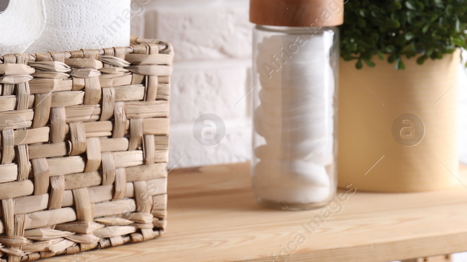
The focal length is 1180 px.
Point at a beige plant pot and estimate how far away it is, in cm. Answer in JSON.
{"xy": [398, 124], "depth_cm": 92.6}
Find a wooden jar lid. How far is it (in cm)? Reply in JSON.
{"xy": [296, 8], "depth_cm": 87.8}
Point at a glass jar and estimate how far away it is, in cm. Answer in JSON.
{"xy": [295, 97], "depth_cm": 89.0}
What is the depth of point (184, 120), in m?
1.039
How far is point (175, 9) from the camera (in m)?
1.030
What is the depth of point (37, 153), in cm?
78.8
